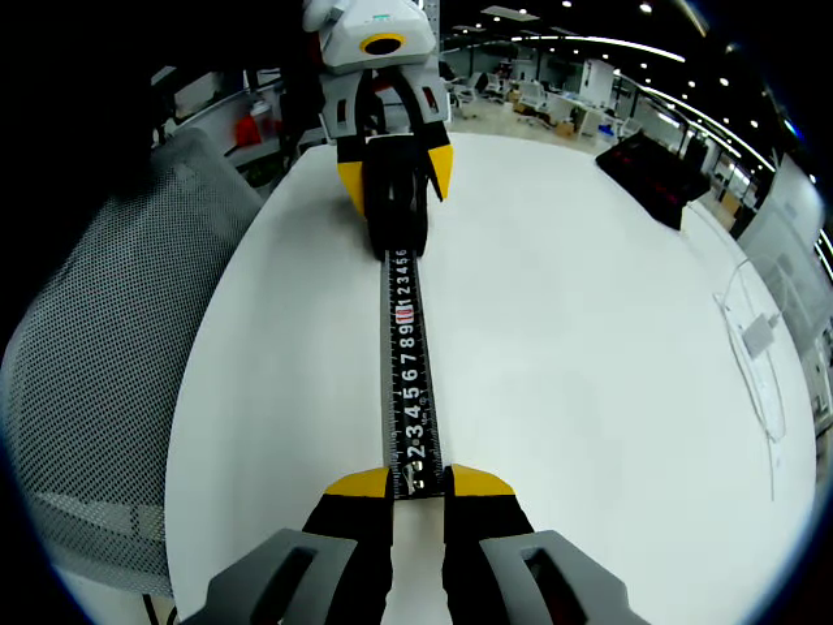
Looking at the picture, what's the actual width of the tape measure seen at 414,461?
Probably around 2.6 cm.
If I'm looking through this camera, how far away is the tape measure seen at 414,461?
Roughly 11.6 cm from the viewpoint.
